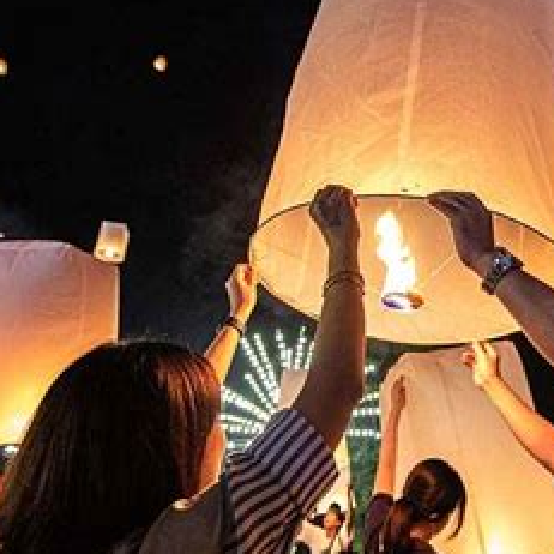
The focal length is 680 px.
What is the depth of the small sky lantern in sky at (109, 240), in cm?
484.0
